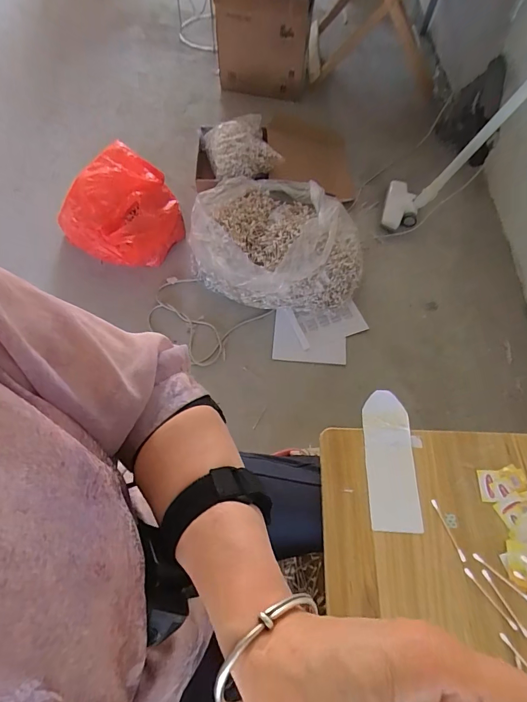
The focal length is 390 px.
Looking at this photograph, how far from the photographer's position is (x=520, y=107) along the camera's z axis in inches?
41.99

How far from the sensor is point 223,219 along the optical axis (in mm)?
1183

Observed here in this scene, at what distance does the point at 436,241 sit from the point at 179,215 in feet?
2.979

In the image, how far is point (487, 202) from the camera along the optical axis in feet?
4.328

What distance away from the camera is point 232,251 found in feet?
3.717

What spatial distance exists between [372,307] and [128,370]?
1.106 metres

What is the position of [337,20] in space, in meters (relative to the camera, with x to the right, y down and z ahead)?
(0.403, -1.790, 2.114)

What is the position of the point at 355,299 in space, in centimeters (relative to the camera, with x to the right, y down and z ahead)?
(29.4, -16.6, 125.0)

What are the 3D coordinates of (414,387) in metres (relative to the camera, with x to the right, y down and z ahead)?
(0.443, 0.107, 1.146)

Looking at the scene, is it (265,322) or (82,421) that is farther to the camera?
(265,322)

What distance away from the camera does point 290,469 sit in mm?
550

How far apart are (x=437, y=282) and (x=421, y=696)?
134.8 cm

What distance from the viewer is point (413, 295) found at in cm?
130.8

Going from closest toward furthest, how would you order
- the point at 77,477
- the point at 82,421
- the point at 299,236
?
the point at 77,477 < the point at 82,421 < the point at 299,236

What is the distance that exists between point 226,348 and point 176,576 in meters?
0.962

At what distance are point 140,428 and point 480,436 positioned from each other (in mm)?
479

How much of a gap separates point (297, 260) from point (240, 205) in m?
0.322

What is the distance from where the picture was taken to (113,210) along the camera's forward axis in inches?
48.25

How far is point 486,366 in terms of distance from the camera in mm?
1167

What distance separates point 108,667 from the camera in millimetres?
181

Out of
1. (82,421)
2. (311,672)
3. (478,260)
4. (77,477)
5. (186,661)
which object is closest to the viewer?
(311,672)

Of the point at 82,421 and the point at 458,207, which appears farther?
the point at 458,207

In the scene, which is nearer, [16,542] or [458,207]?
[16,542]
